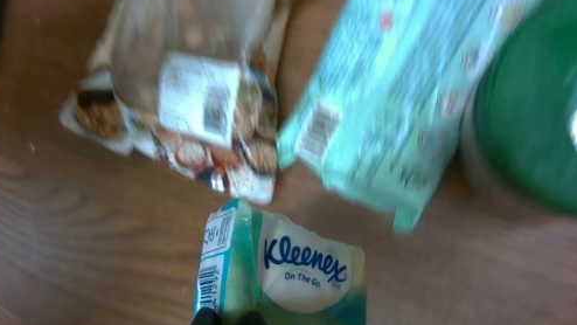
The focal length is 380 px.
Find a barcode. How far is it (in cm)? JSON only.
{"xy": [324, 122], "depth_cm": 18.2}
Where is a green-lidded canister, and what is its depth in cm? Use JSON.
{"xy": [542, 115], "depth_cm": 9.7}
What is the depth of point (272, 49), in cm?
19.7
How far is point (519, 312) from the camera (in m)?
0.169
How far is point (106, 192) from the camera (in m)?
0.274
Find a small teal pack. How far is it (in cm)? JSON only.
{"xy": [280, 272], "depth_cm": 9.9}
